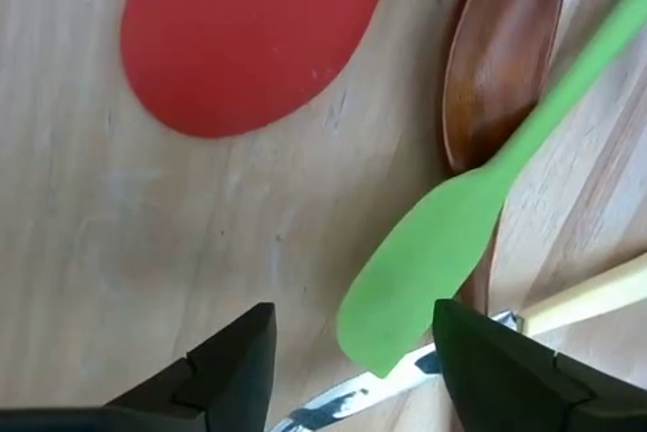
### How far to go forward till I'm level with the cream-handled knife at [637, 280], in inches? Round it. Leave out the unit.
3

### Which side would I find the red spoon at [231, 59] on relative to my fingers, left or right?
left

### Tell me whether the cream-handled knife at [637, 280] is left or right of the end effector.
right

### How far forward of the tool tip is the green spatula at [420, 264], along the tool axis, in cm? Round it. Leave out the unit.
2

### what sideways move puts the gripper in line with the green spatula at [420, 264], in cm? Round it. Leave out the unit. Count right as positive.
2

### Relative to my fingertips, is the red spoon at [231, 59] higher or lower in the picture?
higher

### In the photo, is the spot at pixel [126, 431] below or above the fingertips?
below

